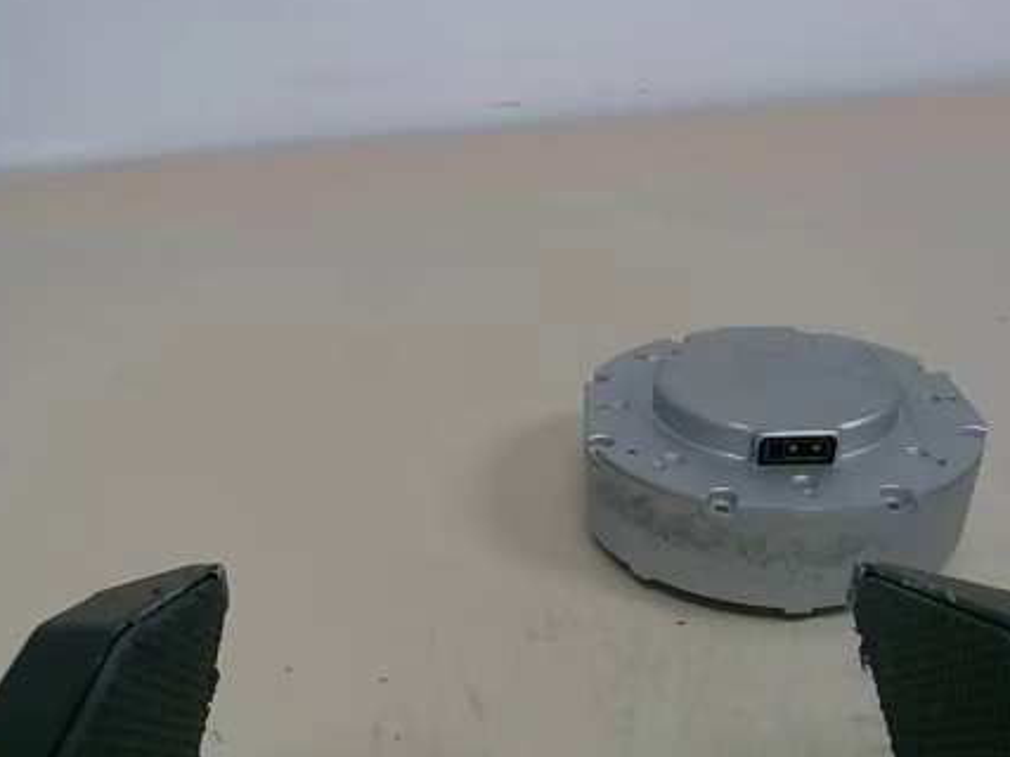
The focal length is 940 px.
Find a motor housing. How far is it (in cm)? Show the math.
Location: (750, 550)
Edge pixels: (584, 439), (970, 498)
Apparent span = √((970 - 584)² + (498 - 439)²) = 390 px
True span ≈ 7.7 cm
Distance = focal length × true span / apparent span = 940 × 7.7 / 390 = 18.6 cm
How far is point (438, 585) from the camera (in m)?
0.20
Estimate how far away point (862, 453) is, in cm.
18.2
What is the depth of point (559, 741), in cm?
16.4
